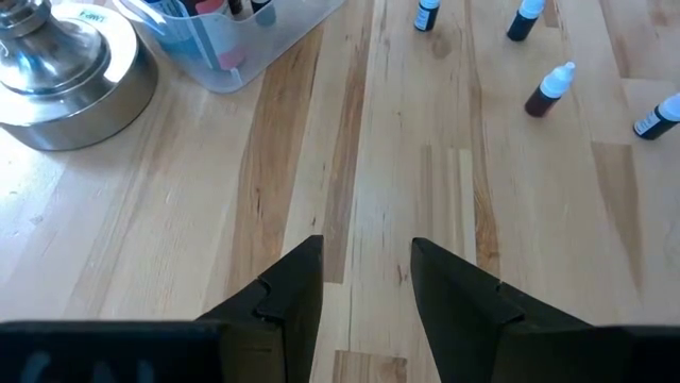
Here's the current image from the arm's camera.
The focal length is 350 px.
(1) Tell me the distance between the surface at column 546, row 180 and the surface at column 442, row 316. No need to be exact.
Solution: approx. 23 centimetres
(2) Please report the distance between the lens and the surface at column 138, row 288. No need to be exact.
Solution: approx. 23 centimetres
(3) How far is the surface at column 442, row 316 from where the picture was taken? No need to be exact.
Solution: approx. 8 centimetres
